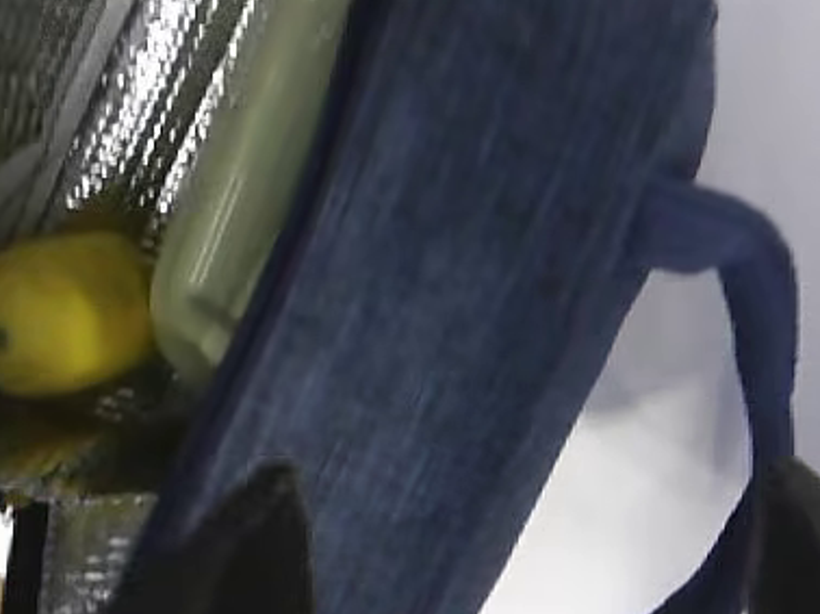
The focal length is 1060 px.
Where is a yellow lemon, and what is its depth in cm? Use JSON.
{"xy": [46, 311], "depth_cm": 28.4}
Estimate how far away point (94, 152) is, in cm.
32.0
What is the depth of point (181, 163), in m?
0.32
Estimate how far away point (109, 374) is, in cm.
29.8
